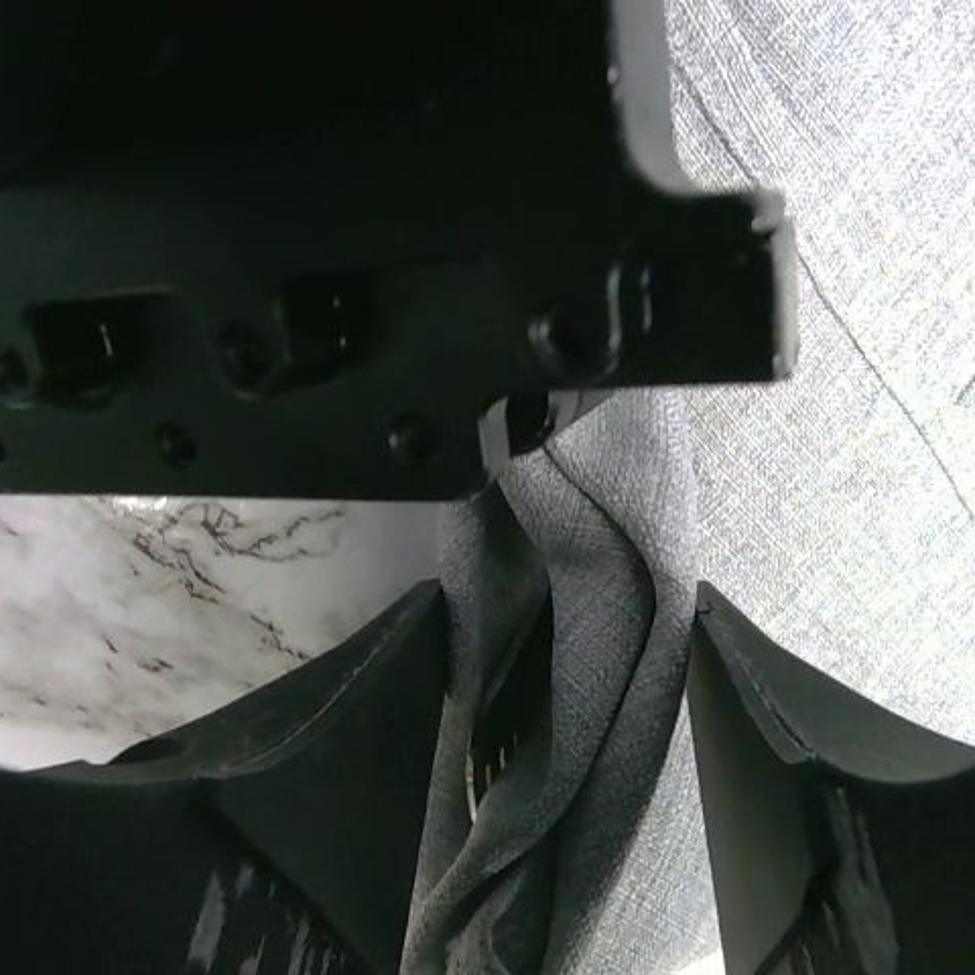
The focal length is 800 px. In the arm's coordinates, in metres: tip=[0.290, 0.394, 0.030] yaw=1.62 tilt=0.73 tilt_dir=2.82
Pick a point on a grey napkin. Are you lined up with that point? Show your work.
Grey napkin: at (518, 892)
Spot straight below the gripper: (562, 597)
Offset right in the image: about -0.014 m
Offset up in the image: about -0.044 m
Image right, in the arm's axes = (cos(yaw), sin(yaw)) = (cos(1.62), sin(1.62)) = (-0.049, 0.999)
Image up, in the arm's axes = (-sin(yaw), cos(yaw)) = (-0.999, -0.049)
Move = offset right * image right + offset up * image up = -0.014 * (-0.049, 0.999) + (-0.044) * (-0.999, -0.049) = (0.045, -0.012) m
New position = tip + move = (0.290, 0.394) + (0.045, -0.012) = (0.335, 0.382) m
Distance to move = sqrt(0.045^2 + (-0.012)^2) = 0.047 m
Lined up (within 0.02 m)? 0.047 >= 0.02, so no
